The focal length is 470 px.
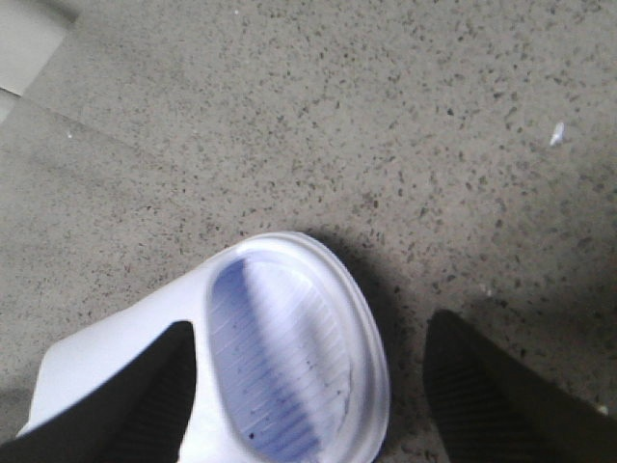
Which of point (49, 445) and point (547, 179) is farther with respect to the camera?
point (547, 179)

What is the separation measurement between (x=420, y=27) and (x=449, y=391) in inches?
5.82

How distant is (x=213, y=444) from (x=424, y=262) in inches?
3.44

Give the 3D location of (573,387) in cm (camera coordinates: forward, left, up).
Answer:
(12.5, -6.8, -4.3)

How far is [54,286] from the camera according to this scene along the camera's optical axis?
32.5cm

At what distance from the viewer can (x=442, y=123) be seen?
0.567 feet

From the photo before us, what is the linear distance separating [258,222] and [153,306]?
6.2cm

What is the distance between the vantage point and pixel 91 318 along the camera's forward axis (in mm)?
284

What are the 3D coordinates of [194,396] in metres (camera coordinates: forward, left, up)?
(0.107, 0.027, -0.040)

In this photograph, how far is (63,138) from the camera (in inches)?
15.42

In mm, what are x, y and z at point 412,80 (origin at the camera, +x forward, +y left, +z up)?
(187, -39, 56)

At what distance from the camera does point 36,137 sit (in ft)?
1.41

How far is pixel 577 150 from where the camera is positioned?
142mm

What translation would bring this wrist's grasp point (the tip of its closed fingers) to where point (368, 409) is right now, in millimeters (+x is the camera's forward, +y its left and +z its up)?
(13, -15, -20)

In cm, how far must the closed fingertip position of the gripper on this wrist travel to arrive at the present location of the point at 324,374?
3.7

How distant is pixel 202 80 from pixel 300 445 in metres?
0.22

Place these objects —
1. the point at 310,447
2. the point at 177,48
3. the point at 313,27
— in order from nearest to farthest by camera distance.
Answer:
the point at 310,447
the point at 313,27
the point at 177,48

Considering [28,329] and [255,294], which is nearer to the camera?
[255,294]

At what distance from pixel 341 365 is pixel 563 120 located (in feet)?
0.33

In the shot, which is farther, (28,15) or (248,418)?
(28,15)

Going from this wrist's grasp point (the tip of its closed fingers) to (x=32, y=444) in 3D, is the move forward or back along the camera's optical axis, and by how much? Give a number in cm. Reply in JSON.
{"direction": "back", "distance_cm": 5.0}

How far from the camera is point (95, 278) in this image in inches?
11.59

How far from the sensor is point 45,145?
41.2cm

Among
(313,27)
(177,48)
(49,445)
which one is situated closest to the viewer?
(49,445)

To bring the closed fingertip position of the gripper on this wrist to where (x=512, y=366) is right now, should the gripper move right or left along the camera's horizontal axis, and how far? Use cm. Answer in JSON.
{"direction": "right", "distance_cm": 3.6}

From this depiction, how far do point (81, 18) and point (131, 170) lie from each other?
0.783ft

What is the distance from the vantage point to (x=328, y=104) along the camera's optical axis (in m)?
0.21
